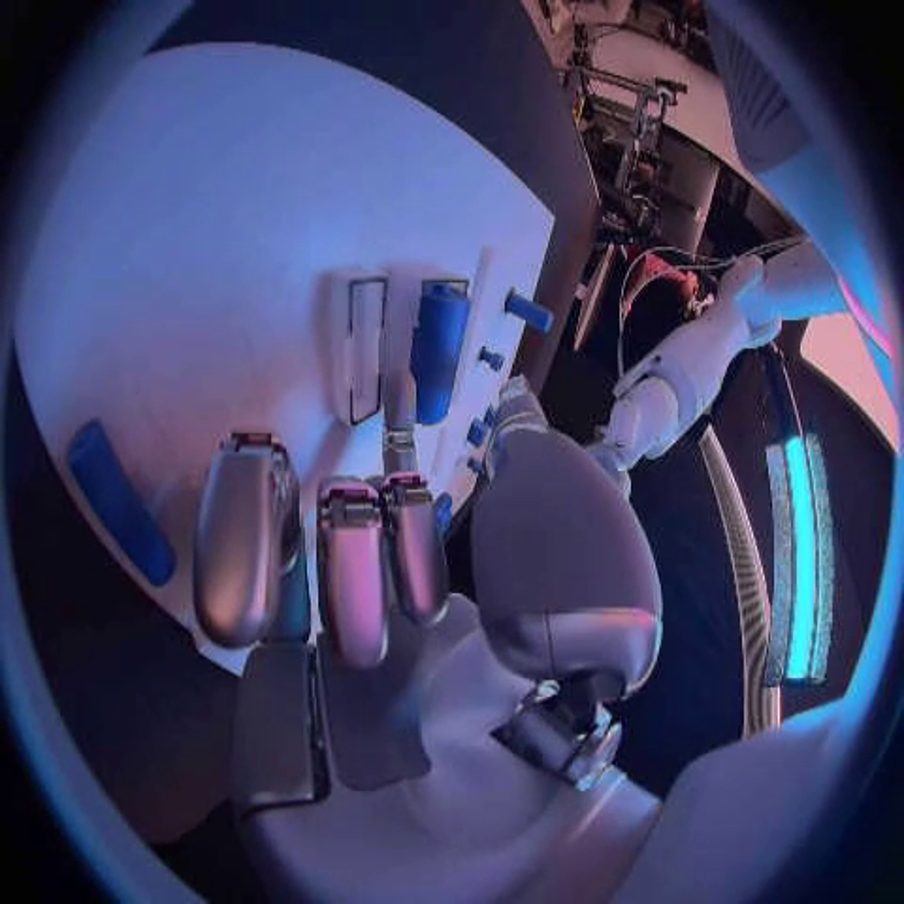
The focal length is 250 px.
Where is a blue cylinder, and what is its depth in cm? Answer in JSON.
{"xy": [443, 311], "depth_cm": 10.8}
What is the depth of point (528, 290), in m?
0.260
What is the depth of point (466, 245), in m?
0.141
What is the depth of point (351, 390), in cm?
10.8
